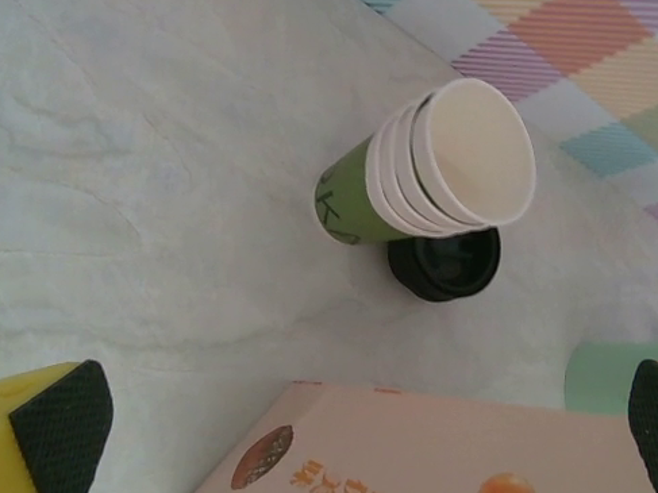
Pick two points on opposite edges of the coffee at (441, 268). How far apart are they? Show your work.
Actual span: about 9.0 cm
Edge pixels: (393, 274), (499, 261)
Apparent span = sqrt((499 - 393)^2 + (274 - 261)^2) = 107 px
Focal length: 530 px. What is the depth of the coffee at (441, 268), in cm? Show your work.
Depth = focal length * actual span / apparent span = 530 * 9.0 / 107 = 44.6 cm
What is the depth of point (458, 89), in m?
0.311
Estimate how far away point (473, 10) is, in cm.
47.6
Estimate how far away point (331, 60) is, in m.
0.460
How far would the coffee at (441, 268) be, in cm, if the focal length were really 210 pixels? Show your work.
Depth = focal length * actual span / apparent span = 210 * 9.0 / 107 = 17.7 cm
